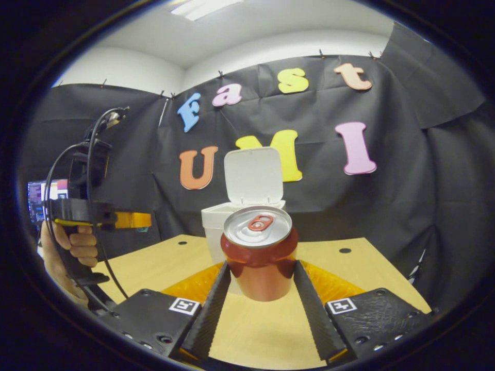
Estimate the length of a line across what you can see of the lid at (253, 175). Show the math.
Real size: about 19.2 cm
Edge pixels: (225, 177), (282, 174)
Apparent size = sqrt((282 - 225)^2 + (177 - 174)^2) = 57 px
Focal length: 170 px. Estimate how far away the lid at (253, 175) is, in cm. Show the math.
Depth = focal length * real size / apparent size = 170 * 19.2 / 57 = 57.3 cm
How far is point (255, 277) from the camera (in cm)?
10.7
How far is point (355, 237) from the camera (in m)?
0.735
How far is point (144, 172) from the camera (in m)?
0.981
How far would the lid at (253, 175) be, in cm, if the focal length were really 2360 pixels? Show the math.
Depth = focal length * real size / apparent size = 2360 * 19.2 / 57 = 794.9 cm
